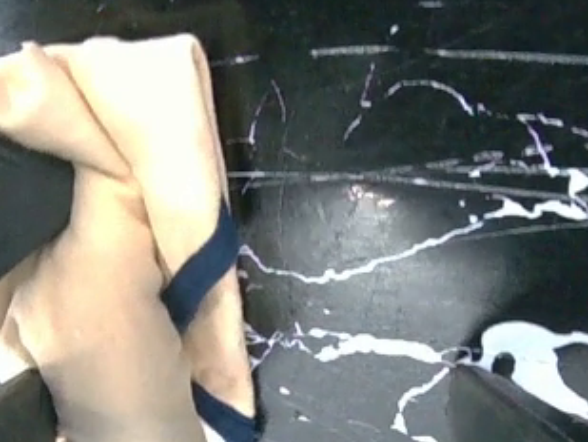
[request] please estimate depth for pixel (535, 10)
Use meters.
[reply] Approximately 0.109 meters.
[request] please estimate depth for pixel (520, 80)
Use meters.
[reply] Approximately 0.114 meters.
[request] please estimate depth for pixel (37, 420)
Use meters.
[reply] Approximately 0.126 meters.
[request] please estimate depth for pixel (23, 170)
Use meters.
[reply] Approximately 0.125 meters.
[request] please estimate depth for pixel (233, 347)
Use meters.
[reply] Approximately 0.156 meters.
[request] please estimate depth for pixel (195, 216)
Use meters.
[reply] Approximately 0.135 meters.
